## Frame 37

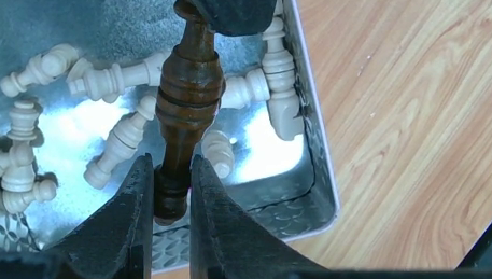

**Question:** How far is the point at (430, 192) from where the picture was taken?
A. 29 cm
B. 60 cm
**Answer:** A. 29 cm

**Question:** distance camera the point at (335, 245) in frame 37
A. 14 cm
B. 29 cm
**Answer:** B. 29 cm

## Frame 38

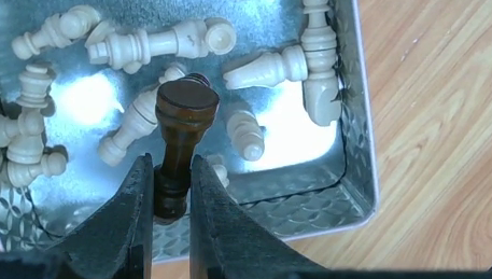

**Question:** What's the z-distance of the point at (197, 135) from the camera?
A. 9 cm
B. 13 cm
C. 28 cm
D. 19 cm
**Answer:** B. 13 cm

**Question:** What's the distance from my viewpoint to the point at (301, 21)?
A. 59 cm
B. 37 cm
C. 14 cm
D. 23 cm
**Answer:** D. 23 cm

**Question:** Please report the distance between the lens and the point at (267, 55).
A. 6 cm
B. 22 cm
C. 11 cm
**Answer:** B. 22 cm

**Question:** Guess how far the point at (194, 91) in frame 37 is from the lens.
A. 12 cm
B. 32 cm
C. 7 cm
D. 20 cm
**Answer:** A. 12 cm

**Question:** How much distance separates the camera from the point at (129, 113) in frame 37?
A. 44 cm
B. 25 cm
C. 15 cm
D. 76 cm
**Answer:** B. 25 cm

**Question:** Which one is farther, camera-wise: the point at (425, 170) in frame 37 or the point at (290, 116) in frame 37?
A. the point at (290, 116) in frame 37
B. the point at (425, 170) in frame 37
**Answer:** B. the point at (425, 170) in frame 37

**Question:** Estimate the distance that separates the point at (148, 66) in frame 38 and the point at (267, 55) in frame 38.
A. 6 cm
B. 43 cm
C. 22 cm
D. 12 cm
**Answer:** A. 6 cm

